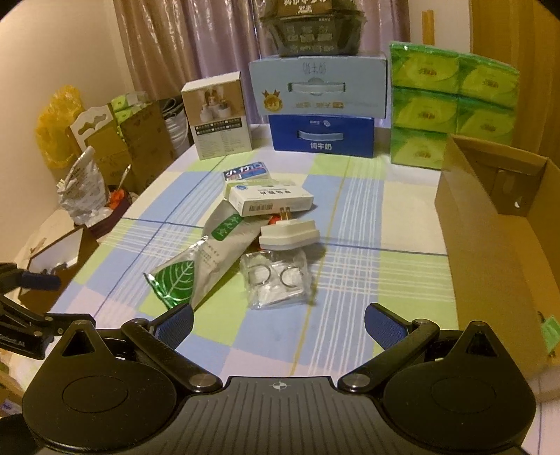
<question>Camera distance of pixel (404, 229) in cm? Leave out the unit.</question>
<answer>35.2</answer>
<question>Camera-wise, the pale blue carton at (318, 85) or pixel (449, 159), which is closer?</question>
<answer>pixel (449, 159)</answer>
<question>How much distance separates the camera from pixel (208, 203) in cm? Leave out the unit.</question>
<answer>46.1</answer>
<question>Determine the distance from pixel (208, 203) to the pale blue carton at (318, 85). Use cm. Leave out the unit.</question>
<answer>30.4</answer>
